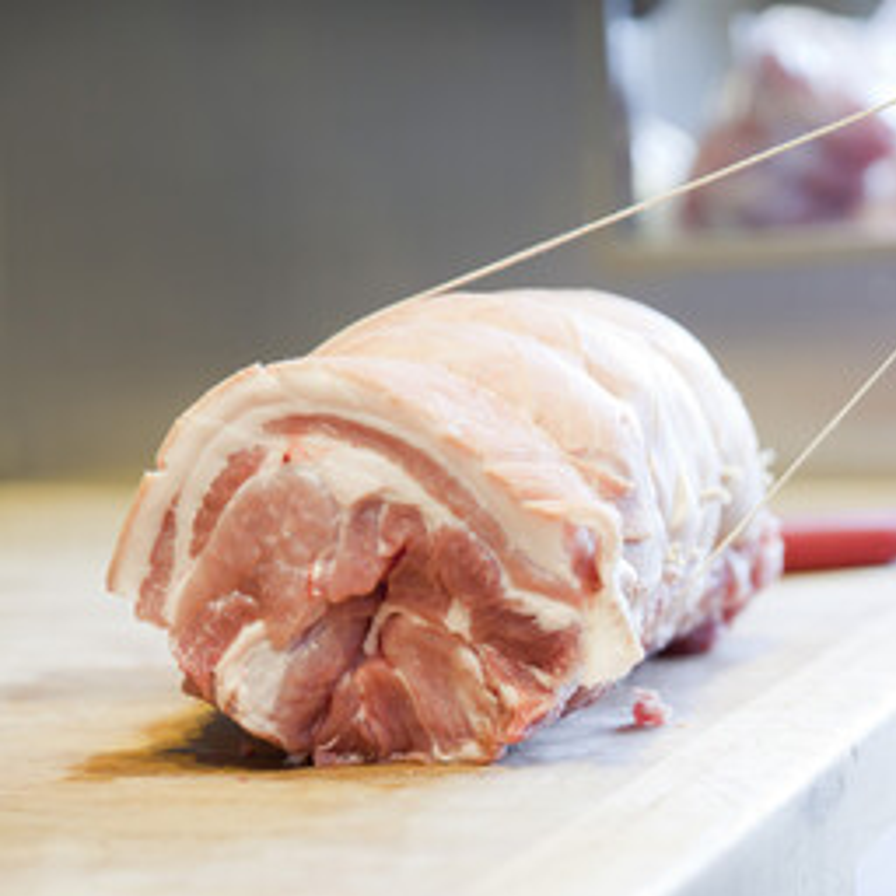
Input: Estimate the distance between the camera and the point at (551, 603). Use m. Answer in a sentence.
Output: The depth is 1.31 m.
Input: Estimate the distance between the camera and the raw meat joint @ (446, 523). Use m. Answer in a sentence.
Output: The depth is 1.30 m.
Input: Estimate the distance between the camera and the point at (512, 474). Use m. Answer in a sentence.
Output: The depth is 1.29 m.
